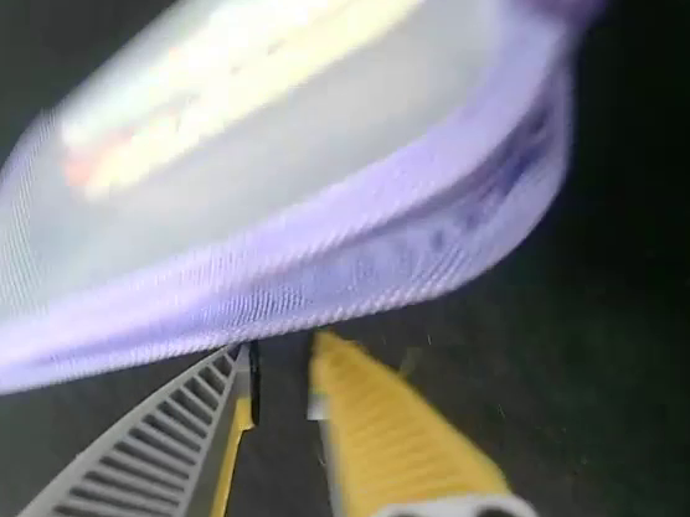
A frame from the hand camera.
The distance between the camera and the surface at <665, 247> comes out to 159 mm.
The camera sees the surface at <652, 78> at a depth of 156 mm.
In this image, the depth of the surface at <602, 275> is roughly 171 mm.
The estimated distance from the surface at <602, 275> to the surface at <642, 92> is 53 mm.
